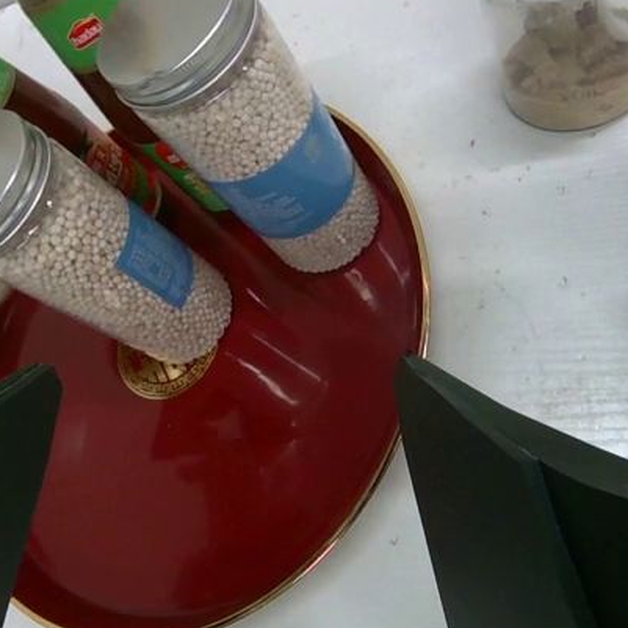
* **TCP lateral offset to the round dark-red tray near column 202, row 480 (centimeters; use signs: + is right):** -1.6
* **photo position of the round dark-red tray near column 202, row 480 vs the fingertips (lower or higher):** lower
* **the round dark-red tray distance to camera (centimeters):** 30.2
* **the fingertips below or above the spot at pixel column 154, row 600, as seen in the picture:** above
